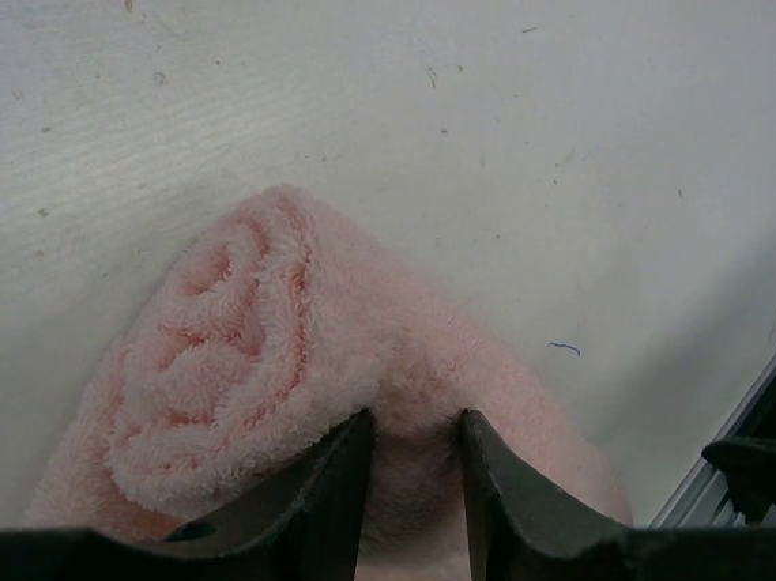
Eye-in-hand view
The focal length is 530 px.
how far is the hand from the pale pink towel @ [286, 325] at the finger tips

46 millimeters

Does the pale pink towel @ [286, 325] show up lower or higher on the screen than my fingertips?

higher

